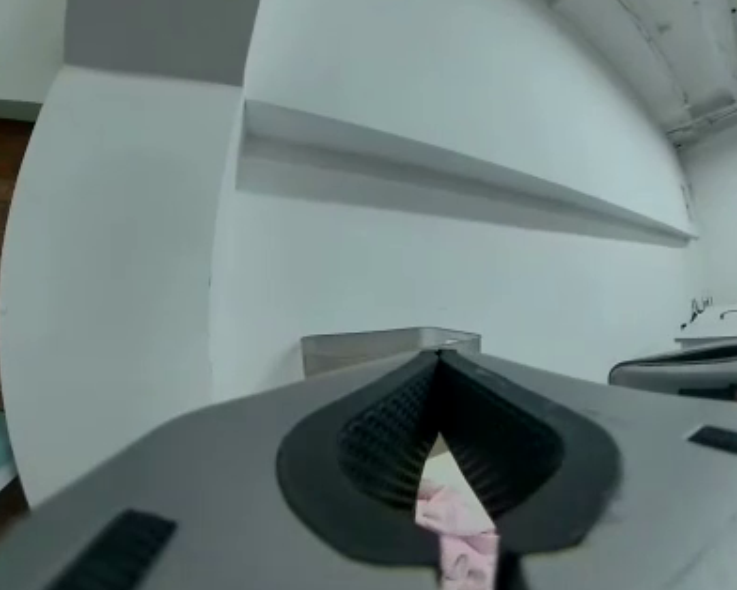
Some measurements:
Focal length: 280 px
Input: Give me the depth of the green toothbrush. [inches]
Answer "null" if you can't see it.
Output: null
